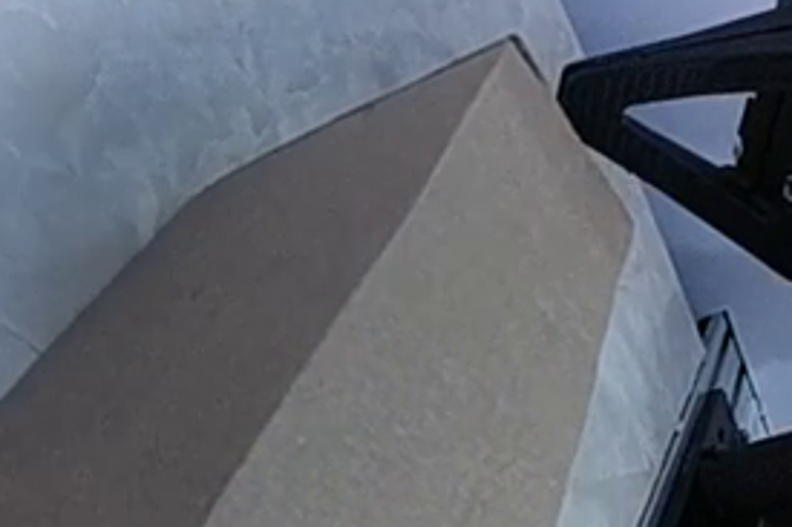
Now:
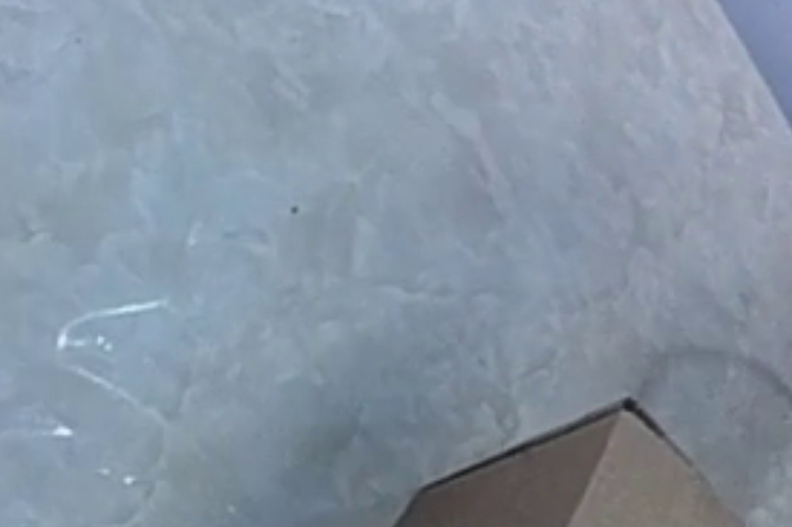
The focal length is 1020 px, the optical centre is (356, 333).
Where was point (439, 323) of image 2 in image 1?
[192, 7]
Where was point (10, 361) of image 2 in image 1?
out of view
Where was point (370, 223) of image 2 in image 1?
out of view
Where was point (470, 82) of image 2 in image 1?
out of view
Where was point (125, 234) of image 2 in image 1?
out of view
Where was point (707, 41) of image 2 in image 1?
out of view
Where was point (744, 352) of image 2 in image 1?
hidden
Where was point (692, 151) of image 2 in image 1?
out of view
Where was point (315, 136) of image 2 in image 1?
out of view
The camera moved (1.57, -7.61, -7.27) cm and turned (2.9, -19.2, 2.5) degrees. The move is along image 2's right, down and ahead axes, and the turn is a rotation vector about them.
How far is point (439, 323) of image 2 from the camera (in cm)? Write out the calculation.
Match in image 1: (192, 7)
Lens distortion: too large to triangulate
Estimated depth: about 35.8 cm
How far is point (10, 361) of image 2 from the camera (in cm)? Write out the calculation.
Match in image 1: out of view, so can't triangulate
Estimated depth: about 26.0 cm
